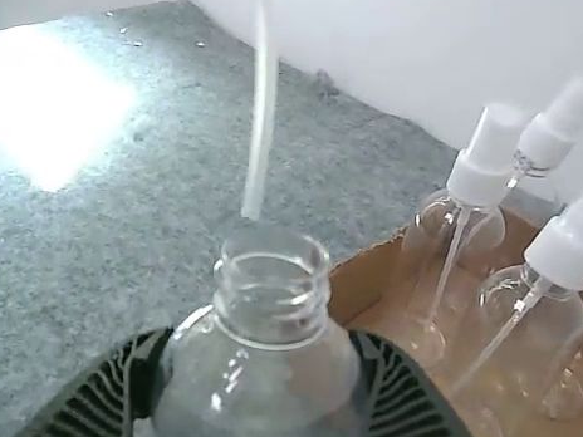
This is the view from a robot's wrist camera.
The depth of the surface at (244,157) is 0.422 meters.
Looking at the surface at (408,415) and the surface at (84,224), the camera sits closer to the surface at (408,415).
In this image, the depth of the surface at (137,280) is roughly 0.311 meters.
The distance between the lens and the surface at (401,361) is 0.111 meters.
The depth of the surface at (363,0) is 0.518 meters.
